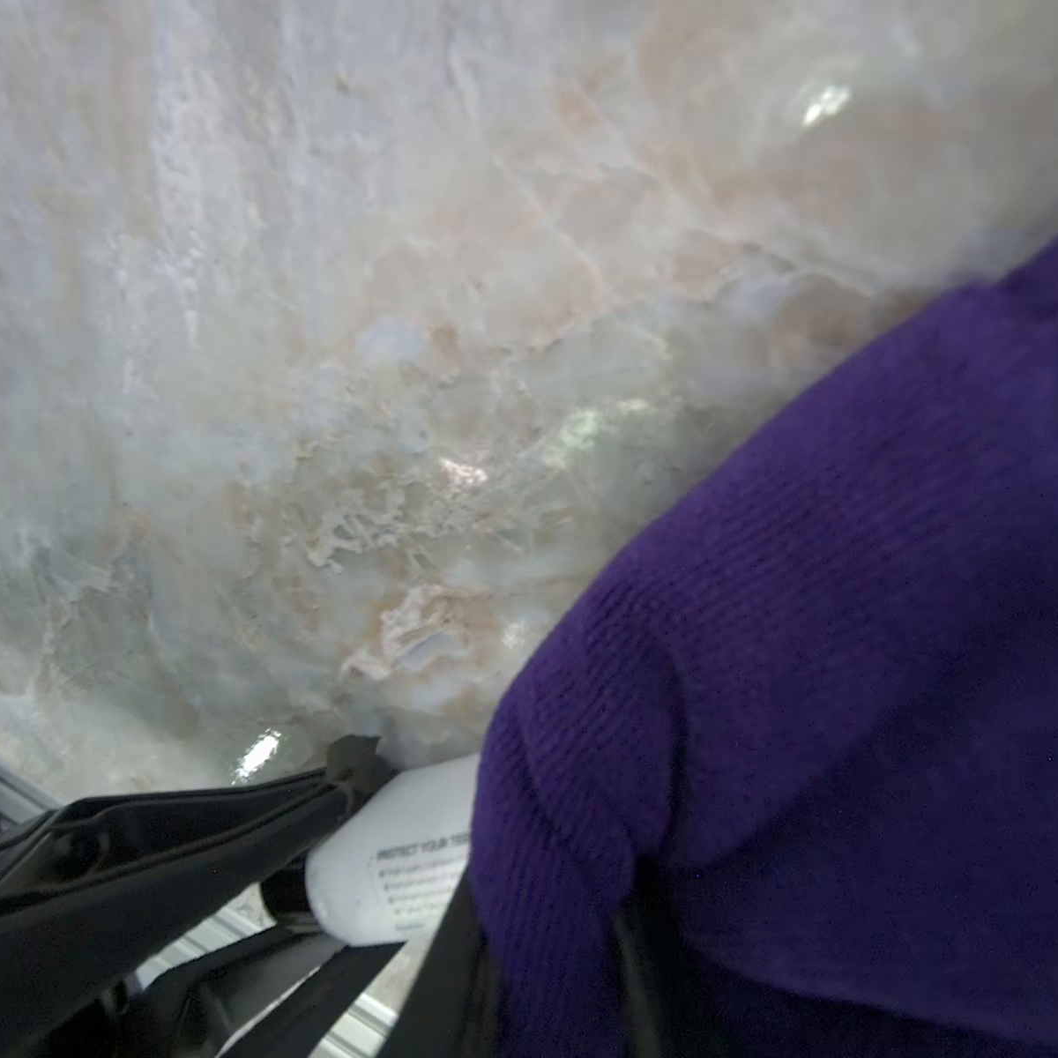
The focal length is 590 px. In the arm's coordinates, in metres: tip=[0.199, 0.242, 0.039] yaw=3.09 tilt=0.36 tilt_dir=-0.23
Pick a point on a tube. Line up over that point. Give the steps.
Tube: pixel (387, 871)
Where the gripper would land: (630, 740)
Gap right in the picture ≈ -0.045 m
Gap up in the picture ≈ -0.026 m
Picture right, in the arm's axes = (cos(yaw), sin(yaw)) = (cos(3.09), sin(3.09)) = (-0.999, 0.052)
Picture up, in the arm's axes = (-sin(yaw), cos(yaw)) = (-0.052, -0.999)
Move = gap right · picture right + gap up · picture up = -0.045 · (-0.999, 0.052) + (-0.026) · (-0.052, -0.999) = (0.046, 0.024) m
Goal = tip + move = (0.199, 0.242) + (0.046, 0.024) = (0.245, 0.266) m
Length of the move = √(0.046² + 0.024²) = 0.052 m
Lined up before the move (within 0.02 m)? 0.052 ≥ 0.02, so no
